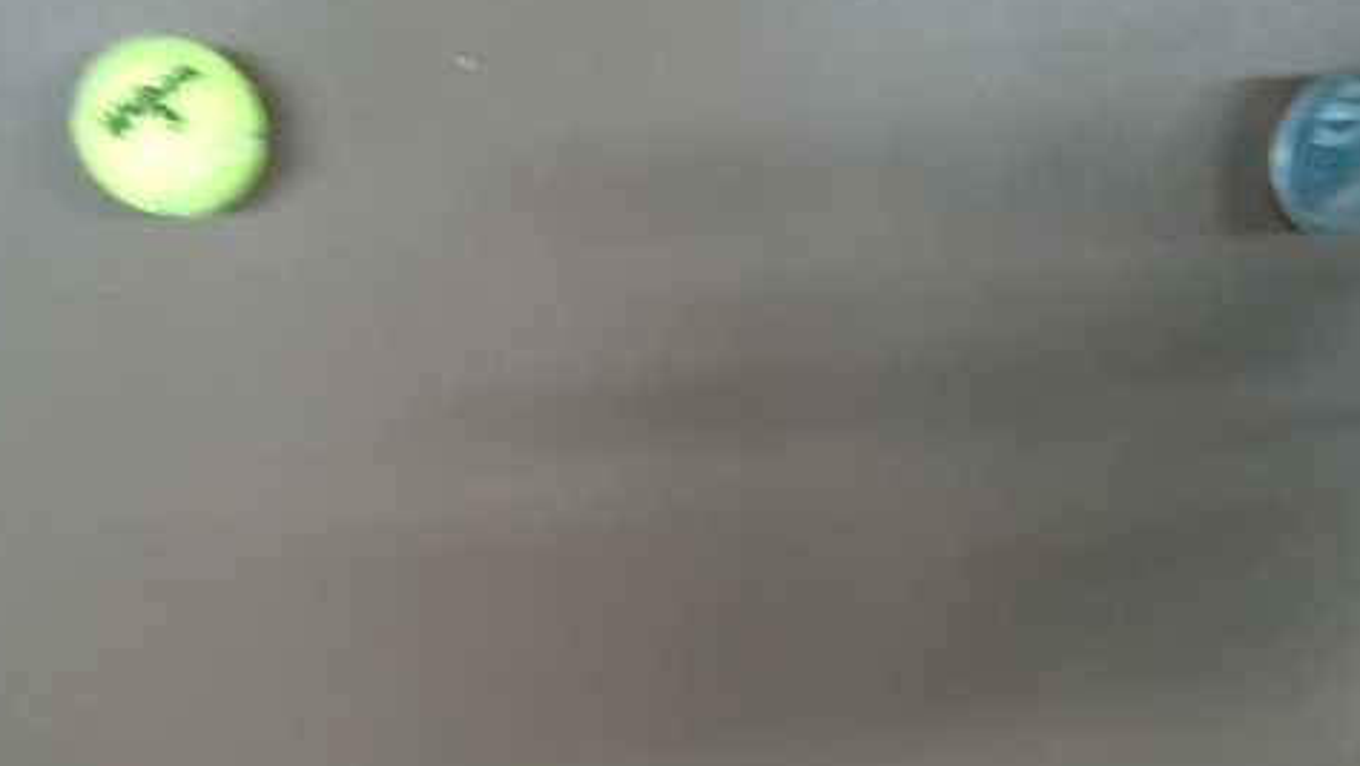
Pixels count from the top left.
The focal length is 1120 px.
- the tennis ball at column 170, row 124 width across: 2.8 inches
